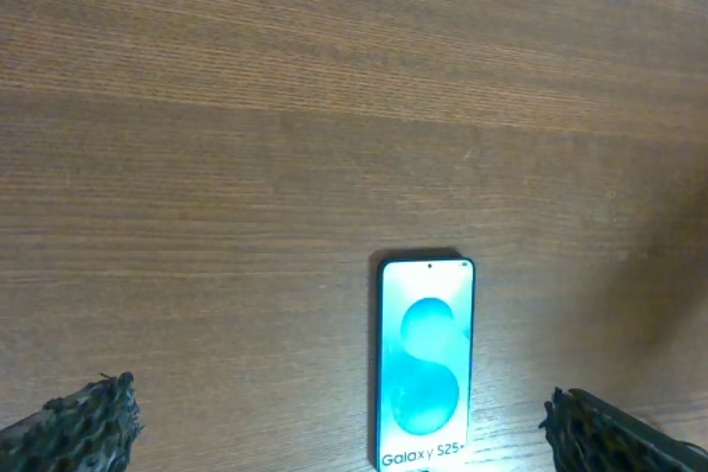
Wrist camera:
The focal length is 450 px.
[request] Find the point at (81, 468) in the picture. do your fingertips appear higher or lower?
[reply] In the picture, the fingertips appear higher than the point at (81, 468).
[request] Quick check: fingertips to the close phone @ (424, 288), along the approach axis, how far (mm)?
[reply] Roughly 205 mm.
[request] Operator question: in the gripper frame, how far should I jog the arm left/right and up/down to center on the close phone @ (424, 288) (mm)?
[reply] It's 53 mm to the right and 93 mm down in the gripper's frame.
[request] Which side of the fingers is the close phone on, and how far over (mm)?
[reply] Approximately 53 mm to the right.
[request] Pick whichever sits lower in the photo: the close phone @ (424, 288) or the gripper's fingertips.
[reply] The gripper's fingertips are lower in the photo.
